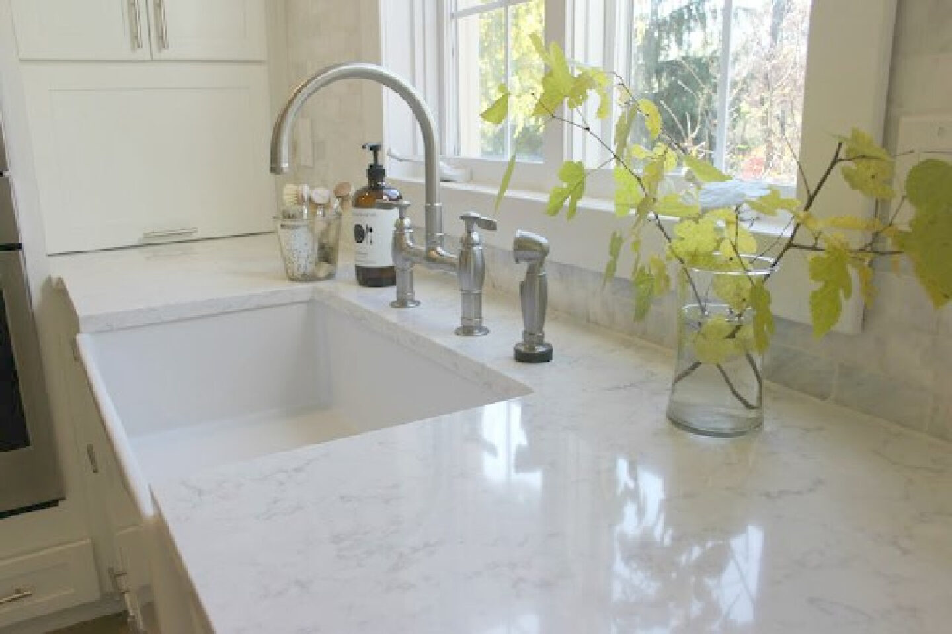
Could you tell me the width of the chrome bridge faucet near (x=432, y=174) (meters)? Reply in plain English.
The span of the chrome bridge faucet near (x=432, y=174) from edge to edge is 0.223m.

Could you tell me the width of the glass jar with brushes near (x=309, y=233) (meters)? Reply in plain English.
The span of the glass jar with brushes near (x=309, y=233) from edge to edge is 0.092m.

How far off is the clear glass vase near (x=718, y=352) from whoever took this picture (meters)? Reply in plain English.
Seen from the camera, the clear glass vase near (x=718, y=352) lies at a depth of 1.236m.

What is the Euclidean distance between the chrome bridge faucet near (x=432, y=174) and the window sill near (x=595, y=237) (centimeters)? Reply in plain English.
The distance from the chrome bridge faucet near (x=432, y=174) to the window sill near (x=595, y=237) is 28.8cm.

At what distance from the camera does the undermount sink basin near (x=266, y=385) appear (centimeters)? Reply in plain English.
The undermount sink basin near (x=266, y=385) lies at roughly 188.5cm from the camera.

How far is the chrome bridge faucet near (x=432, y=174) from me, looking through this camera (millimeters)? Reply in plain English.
The depth of the chrome bridge faucet near (x=432, y=174) is 1741mm.

